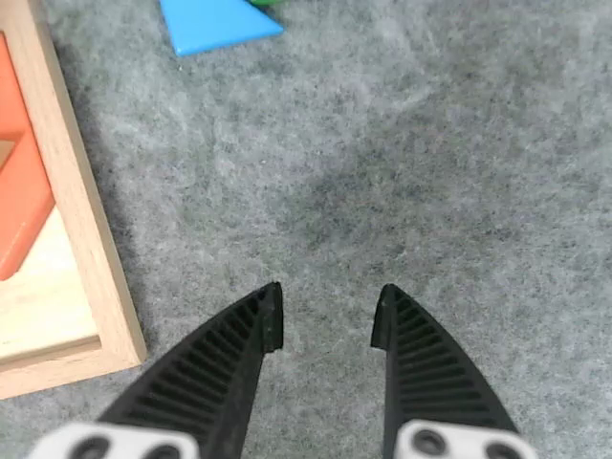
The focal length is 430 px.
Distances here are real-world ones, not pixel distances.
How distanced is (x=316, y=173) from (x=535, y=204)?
7.9cm

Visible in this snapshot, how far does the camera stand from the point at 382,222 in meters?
0.154

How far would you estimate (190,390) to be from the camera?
88 mm

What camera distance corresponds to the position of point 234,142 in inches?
5.83

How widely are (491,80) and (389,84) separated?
35 millimetres

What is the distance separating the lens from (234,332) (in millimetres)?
106

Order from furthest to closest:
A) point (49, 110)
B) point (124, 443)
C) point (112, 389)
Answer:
point (112, 389), point (49, 110), point (124, 443)

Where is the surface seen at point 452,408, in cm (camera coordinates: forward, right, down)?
(8.4, 2.9, 3.5)

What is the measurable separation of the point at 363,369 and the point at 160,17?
0.461 ft

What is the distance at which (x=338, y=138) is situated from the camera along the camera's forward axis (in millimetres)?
149

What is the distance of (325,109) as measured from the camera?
0.147 m

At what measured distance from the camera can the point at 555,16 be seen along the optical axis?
0.146 meters

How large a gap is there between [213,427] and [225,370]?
1.6cm

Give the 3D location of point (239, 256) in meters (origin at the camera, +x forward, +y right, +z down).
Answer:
(0.154, -0.022, 0.011)

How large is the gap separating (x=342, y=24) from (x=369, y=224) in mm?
67

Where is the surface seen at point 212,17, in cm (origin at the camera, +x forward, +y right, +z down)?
(13.5, -2.8, -6.4)

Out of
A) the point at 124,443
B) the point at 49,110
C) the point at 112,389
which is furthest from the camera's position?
the point at 112,389

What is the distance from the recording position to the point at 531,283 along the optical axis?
15.9 cm

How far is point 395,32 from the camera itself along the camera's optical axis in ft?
0.474

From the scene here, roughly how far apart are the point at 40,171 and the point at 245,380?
0.098m

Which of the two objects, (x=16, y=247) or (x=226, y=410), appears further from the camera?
(x=16, y=247)

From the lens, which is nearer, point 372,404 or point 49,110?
point 49,110

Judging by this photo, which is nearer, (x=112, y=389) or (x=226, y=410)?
(x=226, y=410)
